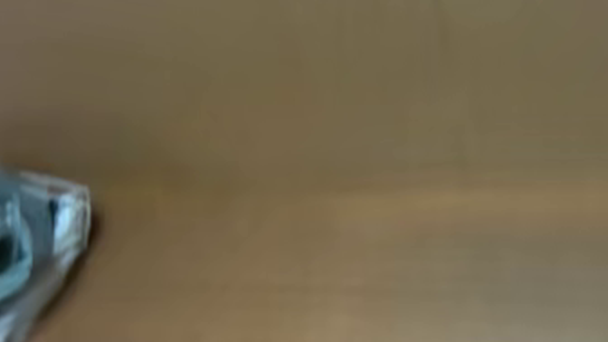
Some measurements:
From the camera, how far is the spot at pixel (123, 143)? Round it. It's roughly 85 cm from the lens.
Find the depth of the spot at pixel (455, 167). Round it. The spot at pixel (455, 167) sits about 72 cm away.
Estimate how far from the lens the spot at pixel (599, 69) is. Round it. About 56 cm.
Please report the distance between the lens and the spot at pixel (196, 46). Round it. Approximately 68 cm.
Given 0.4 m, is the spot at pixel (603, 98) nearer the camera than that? No.
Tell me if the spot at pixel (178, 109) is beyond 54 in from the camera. No.
